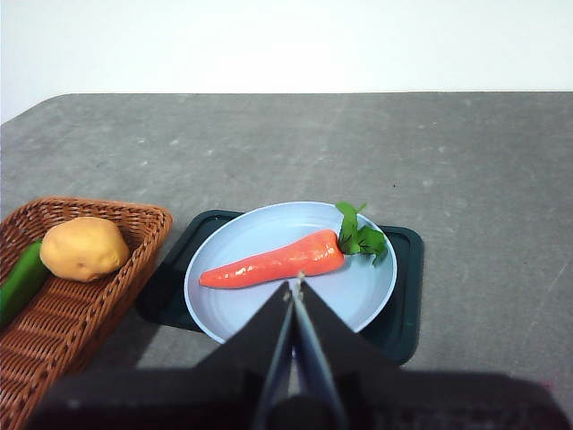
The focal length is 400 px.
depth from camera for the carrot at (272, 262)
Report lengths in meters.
0.38 m
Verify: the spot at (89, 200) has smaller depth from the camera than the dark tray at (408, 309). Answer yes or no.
No
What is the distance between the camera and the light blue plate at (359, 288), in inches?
15 in
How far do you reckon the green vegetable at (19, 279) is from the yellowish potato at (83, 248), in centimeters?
7 cm
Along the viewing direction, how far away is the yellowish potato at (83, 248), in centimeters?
38 cm
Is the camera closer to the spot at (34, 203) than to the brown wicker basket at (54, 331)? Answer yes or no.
No
